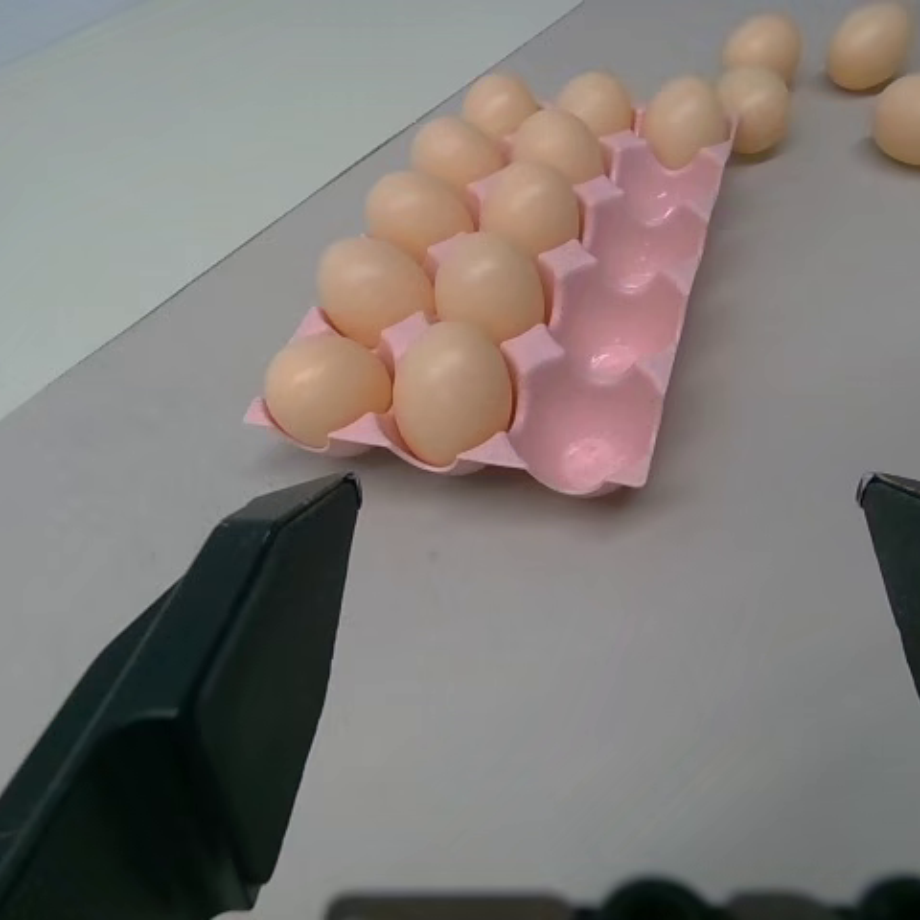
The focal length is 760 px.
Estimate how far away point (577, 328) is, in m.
0.261
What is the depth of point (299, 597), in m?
0.078
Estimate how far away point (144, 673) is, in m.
0.061
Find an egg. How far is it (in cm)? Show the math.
Pixel: (451, 382)
Endpoints: (398, 421), (502, 356)
Apparent span = √((502 − 398)² + (421 − 356)²) = 123 px
True span ≈ 3.9 cm
Distance = focal length × true span / apparent span = 760 × 3.9 / 123 = 24.1 cm
